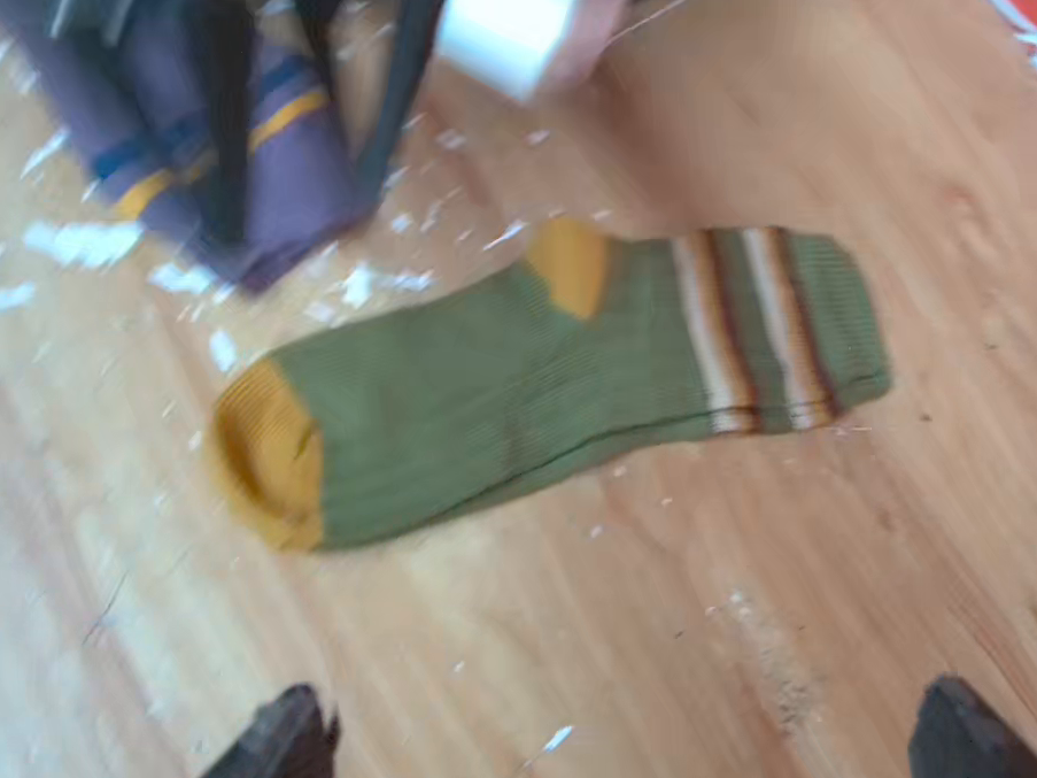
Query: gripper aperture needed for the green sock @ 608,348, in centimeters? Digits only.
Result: 9.4
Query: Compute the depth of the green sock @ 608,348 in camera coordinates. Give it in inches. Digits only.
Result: 14.1
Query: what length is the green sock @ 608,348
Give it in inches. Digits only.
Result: 12.6
